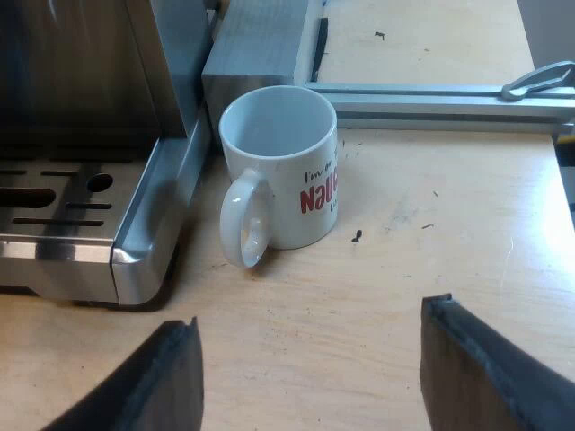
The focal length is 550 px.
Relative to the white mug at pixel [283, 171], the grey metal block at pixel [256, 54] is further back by 4.1 inches.
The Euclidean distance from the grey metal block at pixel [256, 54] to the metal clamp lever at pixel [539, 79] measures 9.6 inches.
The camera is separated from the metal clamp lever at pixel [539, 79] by 18.7 inches.
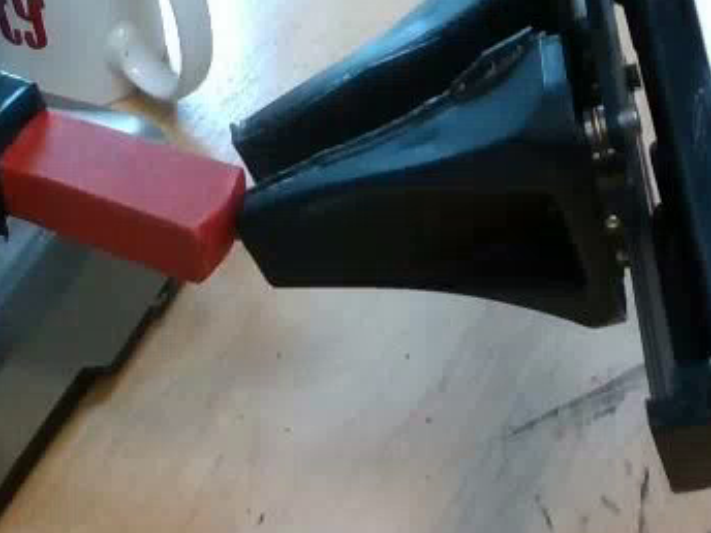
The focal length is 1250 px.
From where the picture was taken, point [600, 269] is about 8.6 inches away.
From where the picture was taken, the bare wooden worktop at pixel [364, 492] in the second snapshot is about 14.8 inches away.
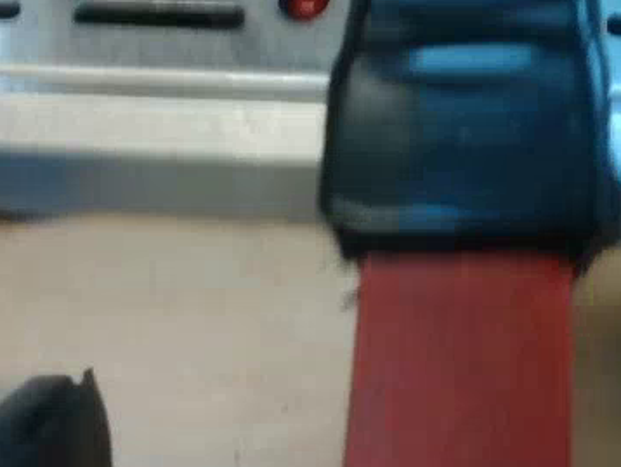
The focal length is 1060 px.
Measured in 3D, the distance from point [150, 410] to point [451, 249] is 7.0 inches.
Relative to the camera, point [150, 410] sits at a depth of 10.2 inches.
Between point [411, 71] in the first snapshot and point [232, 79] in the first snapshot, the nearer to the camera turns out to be point [232, 79] in the first snapshot.
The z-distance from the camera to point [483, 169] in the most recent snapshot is 3.6 inches.
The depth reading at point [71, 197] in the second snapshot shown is 9.8 inches.
